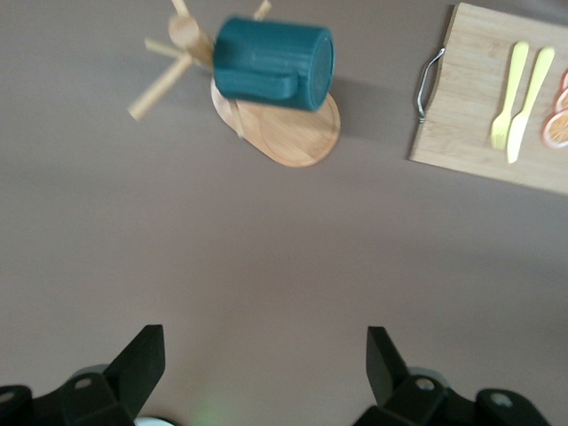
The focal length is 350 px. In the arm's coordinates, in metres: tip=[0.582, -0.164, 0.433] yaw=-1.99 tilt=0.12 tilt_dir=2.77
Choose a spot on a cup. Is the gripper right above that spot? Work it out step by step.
Cup: at (277, 64)
Spot straight below the gripper: (279, 200)
Offset right in the image ≈ 0.005 m
Offset up in the image ≈ 0.163 m
Image right, in the arm's axes = (cos(yaw), sin(yaw)) = (cos(-1.99), sin(-1.99)) = (-0.407, -0.913)
Image up, in the arm's axes = (-sin(yaw), cos(yaw)) = (0.913, -0.407)
Move = offset right × image right + offset up × image up = 0.005 × (-0.407, -0.913) + 0.163 × (0.913, -0.407) = (0.147, -0.071) m
Goal = tip + move = (0.582, -0.164) + (0.147, -0.071) = (0.729, -0.235) m
Length of the move = √(0.147² + (-0.071)²) = 0.163 m
Lined up (within 0.02 m)? 0.163 ≥ 0.02, so no
